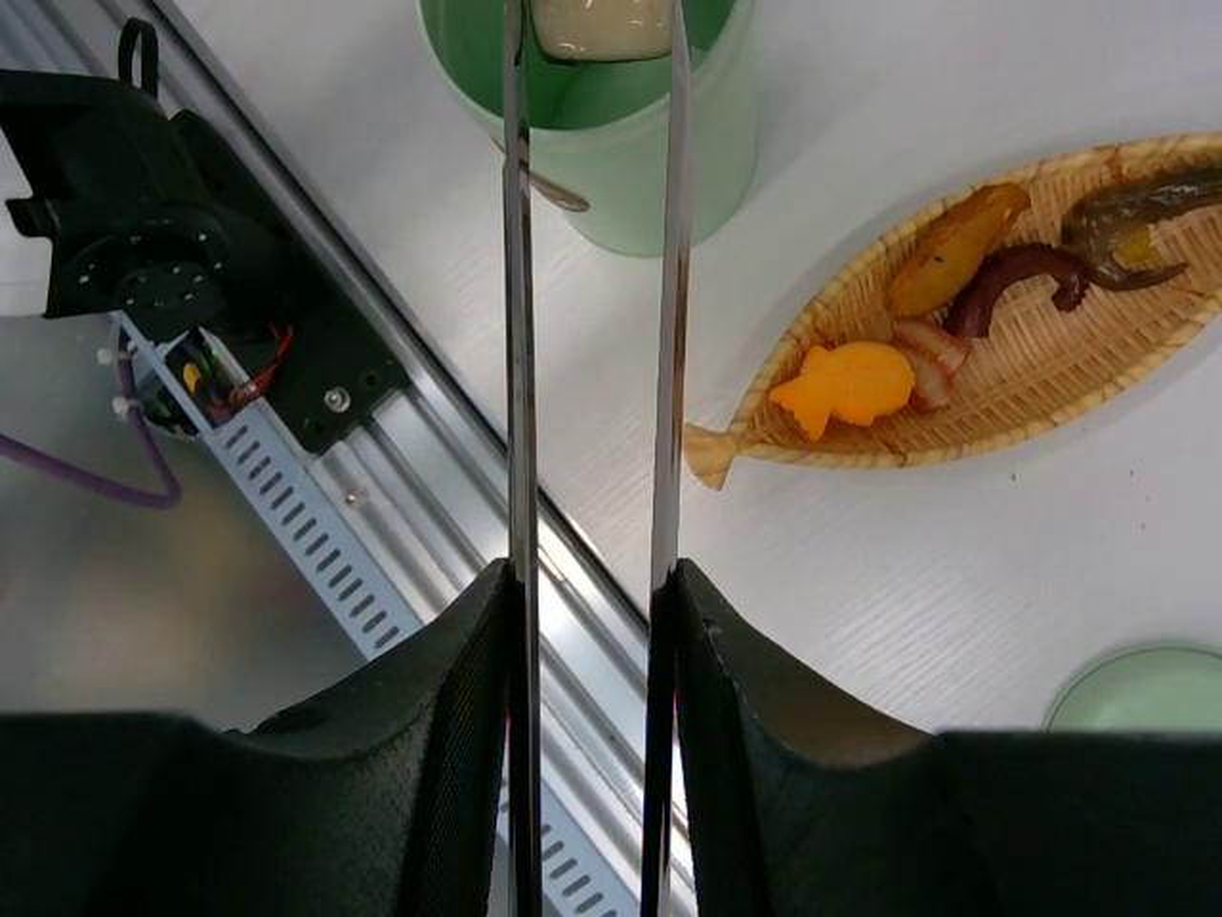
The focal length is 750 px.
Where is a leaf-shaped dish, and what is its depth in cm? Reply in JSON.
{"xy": [1070, 390], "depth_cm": 31.5}
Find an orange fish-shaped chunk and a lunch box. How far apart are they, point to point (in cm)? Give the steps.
Orange fish-shaped chunk: pixel (850, 388), depth ~ 32.0 cm
Lunch box: pixel (611, 163), depth ~ 24.7 cm
Difference across the image ~ 12.3 cm
Depth difference = 32.0 - 24.7 = 7.3 cm
Straight-line distance = sqrt(difference across the image**2 + depth difference**2) = sqrt(12.3**2 + 7.3**2) = 14.3 cm
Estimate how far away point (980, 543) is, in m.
0.348
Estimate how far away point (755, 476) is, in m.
0.368
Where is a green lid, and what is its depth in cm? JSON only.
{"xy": [1146, 692], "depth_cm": 31.9}
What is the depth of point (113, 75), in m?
0.428
